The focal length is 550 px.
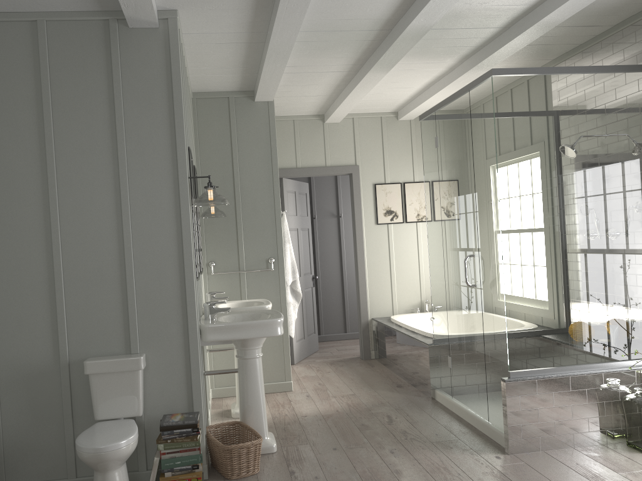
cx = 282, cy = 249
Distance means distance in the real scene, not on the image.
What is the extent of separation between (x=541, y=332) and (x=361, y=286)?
2886mm

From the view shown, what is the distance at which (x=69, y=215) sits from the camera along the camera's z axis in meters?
3.20

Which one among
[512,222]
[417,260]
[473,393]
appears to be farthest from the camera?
[417,260]

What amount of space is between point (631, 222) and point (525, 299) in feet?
2.83

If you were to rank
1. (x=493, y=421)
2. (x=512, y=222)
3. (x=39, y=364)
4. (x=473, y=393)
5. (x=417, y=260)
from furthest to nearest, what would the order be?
(x=417, y=260), (x=473, y=393), (x=493, y=421), (x=512, y=222), (x=39, y=364)

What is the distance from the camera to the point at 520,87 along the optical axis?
135 inches

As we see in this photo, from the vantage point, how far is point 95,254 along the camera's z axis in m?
3.22

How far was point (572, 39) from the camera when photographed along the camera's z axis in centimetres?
419

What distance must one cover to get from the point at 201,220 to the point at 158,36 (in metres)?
2.03

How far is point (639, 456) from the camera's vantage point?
3.23 meters

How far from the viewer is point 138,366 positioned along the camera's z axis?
123 inches

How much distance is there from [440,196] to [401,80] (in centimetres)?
136

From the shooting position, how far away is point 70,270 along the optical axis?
3200 mm

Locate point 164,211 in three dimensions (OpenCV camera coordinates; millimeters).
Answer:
(-692, -223, 3260)

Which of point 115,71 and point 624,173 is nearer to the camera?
point 115,71

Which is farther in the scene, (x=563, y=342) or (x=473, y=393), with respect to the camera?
(x=473, y=393)

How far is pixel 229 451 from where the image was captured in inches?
127

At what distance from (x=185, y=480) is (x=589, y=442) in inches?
97.2

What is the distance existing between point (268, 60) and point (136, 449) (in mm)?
2732

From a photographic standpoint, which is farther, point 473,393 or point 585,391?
point 473,393

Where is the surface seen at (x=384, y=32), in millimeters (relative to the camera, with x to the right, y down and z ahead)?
(708, -1493, 3822)

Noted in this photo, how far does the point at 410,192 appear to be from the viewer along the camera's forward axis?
6300 millimetres

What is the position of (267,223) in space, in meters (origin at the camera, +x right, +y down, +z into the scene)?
(-0.14, -0.23, 5.10)
